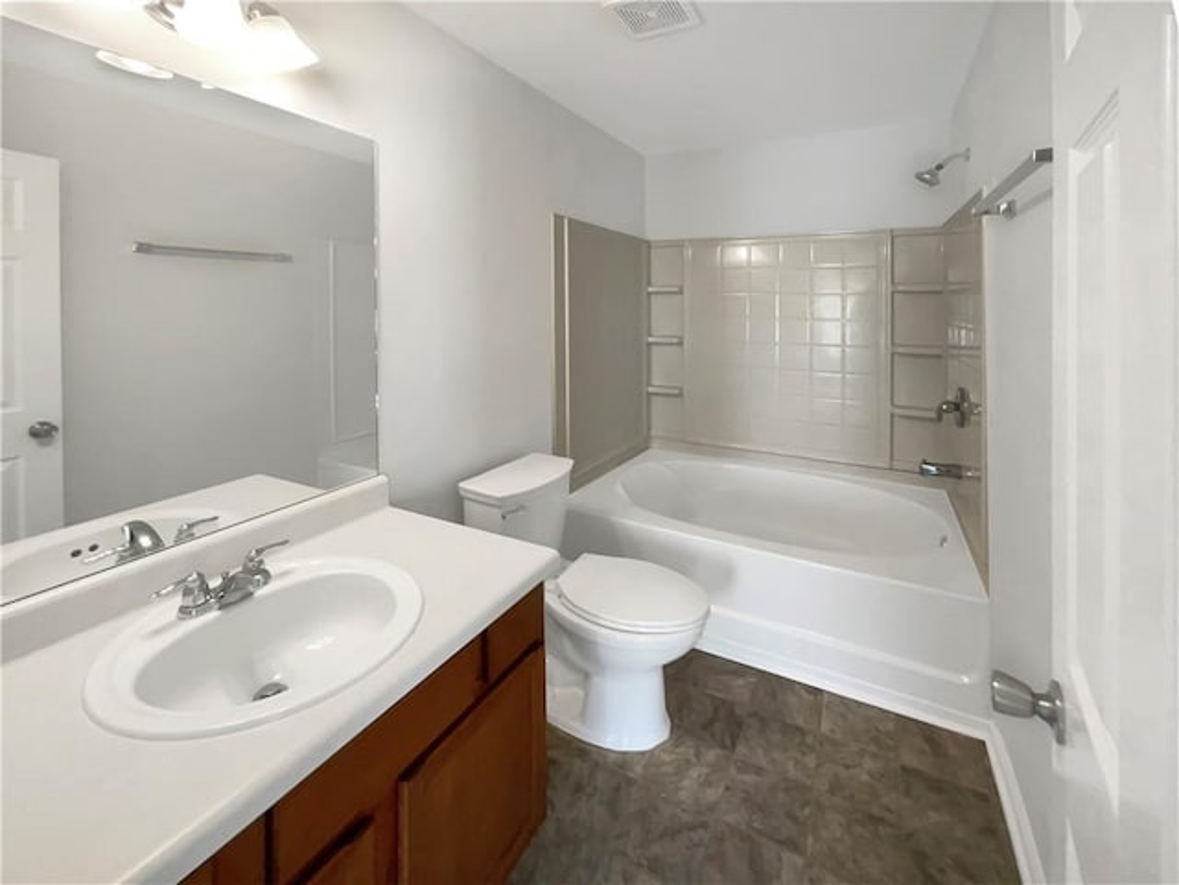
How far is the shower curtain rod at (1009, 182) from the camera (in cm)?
139.9
